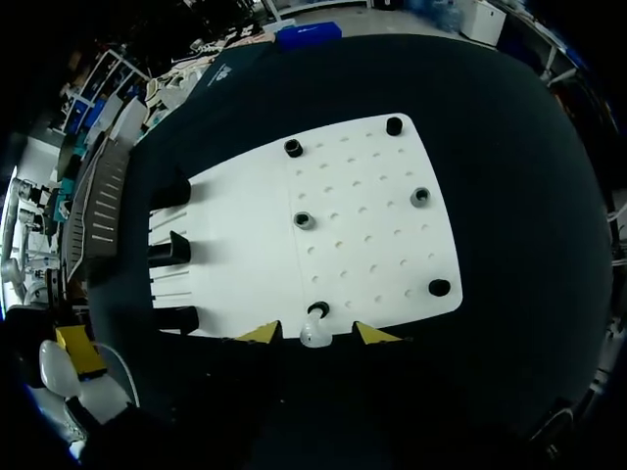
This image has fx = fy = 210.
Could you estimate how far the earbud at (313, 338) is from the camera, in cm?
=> 10 cm
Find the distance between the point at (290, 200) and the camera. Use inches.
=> 6 in
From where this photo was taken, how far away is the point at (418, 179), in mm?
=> 129 mm
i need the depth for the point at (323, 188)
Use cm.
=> 14 cm
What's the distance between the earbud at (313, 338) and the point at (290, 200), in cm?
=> 10 cm
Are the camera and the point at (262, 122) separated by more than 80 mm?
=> yes
